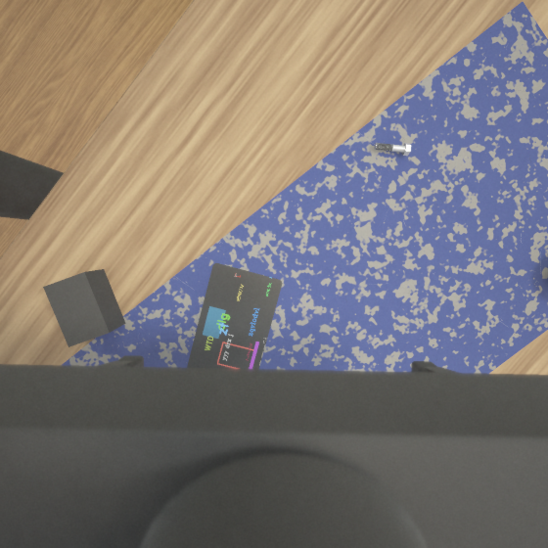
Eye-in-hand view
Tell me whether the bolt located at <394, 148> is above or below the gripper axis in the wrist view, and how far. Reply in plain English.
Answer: In the gripper's own frame, the bolt located at <394, 148>'s up/down displacement from the approach line is 117mm up.
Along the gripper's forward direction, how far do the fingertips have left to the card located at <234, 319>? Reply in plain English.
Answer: Ignoring sideways offset, the card located at <234, 319> is ahead of the fingertips along the approach axis by 127mm.
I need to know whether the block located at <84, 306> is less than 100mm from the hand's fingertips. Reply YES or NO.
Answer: NO
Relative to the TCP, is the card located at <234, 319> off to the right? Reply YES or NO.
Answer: NO
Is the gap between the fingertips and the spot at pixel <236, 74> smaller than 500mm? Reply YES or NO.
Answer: YES
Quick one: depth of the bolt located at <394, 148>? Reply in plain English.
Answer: From the viewpoint of this photo, the bolt located at <394, 148> is 252mm away.
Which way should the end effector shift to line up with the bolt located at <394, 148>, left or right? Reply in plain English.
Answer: Relative to my fingers, the bolt located at <394, 148> is on my right.
